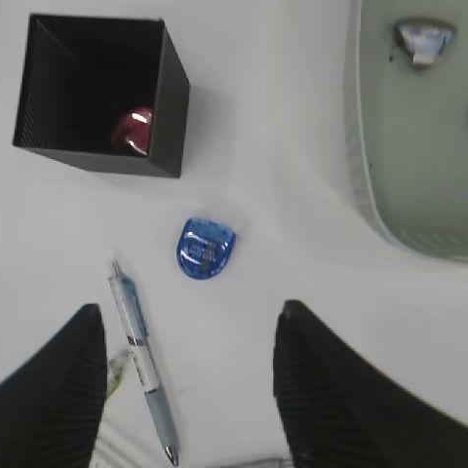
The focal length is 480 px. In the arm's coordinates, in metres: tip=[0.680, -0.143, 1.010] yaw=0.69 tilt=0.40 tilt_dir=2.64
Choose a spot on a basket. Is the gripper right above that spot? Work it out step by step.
Basket: at (357, 146)
Going straight down, the gripper lands at: (227, 236)
Offset right in the picture ≈ 0.072 m
Offset up in the picture ≈ 0.054 m
Picture right, in the arm's axes = (cos(yaw), sin(yaw)) = (cos(0.69), sin(0.69)) = (0.771, 0.637)
Picture up, in the arm's axes = (-sin(yaw), cos(yaw)) = (-0.637, 0.771)
Move = offset right * picture right + offset up * picture up = 0.072 * (0.771, 0.637) + 0.054 * (-0.637, 0.771) = (0.021, 0.087) m
Target = tip + move = (0.680, -0.143) + (0.021, 0.087) = (0.701, -0.056) m
Distance to move = sqrt(0.021^2 + 0.087^2) = 0.089 m
Lined up (within 0.02 m)? 0.089 >= 0.02, so no
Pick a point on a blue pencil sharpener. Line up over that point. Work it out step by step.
Blue pencil sharpener: at (205, 250)
Going straight down, the gripper lands at: (227, 236)
Offset right in the picture ≈ -0.014 m
Offset up in the picture ≈ -0.009 m
Picture right, in the arm's axes = (cos(yaw), sin(yaw)) = (cos(0.69), sin(0.69)) = (0.771, 0.637)
Picture up, in the arm's axes = (-sin(yaw), cos(yaw)) = (-0.637, 0.771)
Move = offset right * picture right + offset up * picture up = -0.014 * (0.771, 0.637) + (-0.009) * (-0.637, 0.771) = (-0.005, -0.016) m
Target = tip + move = (0.680, -0.143) + (-0.005, -0.016) = (0.675, -0.159) m
Distance to move = sqrt((-0.005)^2 + (-0.016)^2) = 0.017 m
Lined up before moving (within 0.02 m)? 0.017 < 0.02, so yes
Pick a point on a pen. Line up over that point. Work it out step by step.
Pen: at (139, 360)
Going straight down, the gripper lands at: (227, 236)
Offset right in the picture ≈ -0.060 m
Offset up in the picture ≈ -0.087 m
Picture right, in the arm's axes = (cos(yaw), sin(yaw)) = (cos(0.69), sin(0.69)) = (0.771, 0.637)
Picture up, in the arm's axes = (-sin(yaw), cos(yaw)) = (-0.637, 0.771)
Move = offset right * picture right + offset up * picture up = -0.060 * (0.771, 0.637) + (-0.087) * (-0.637, 0.771) = (0.009, -0.105) m
Target = tip + move = (0.680, -0.143) + (0.009, -0.105) = (0.689, -0.248) m
Distance to move = sqrt(0.009^2 + (-0.105)^2) = 0.105 m
Lined up before moving (within 0.02 m)? 0.105 >= 0.02, so no
